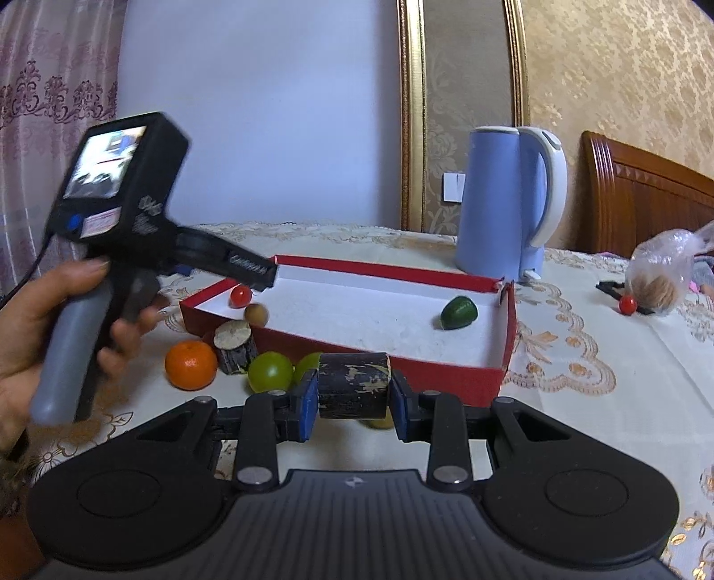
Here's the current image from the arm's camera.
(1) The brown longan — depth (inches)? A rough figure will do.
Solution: 13
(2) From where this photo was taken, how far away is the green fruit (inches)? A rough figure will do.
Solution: 13
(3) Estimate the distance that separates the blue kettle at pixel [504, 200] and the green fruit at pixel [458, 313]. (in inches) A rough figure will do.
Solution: 9
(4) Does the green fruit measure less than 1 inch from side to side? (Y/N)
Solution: N.
